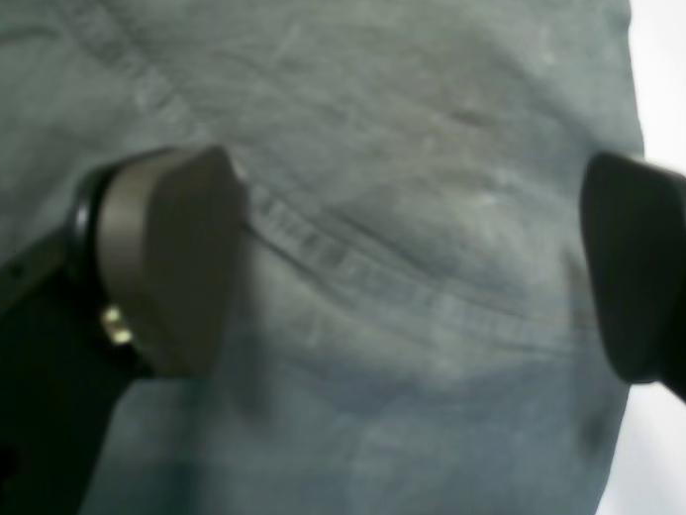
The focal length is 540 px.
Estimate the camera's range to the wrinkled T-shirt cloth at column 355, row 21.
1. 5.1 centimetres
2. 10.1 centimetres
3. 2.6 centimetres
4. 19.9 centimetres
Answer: 2
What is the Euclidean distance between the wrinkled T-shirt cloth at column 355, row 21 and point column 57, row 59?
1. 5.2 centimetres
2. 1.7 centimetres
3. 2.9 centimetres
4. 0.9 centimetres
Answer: 1
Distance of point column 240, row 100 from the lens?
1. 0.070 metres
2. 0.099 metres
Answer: 2
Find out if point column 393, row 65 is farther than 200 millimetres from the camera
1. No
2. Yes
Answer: 1
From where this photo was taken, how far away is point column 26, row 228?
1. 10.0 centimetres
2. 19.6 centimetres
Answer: 1
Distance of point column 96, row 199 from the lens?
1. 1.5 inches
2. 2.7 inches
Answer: 2
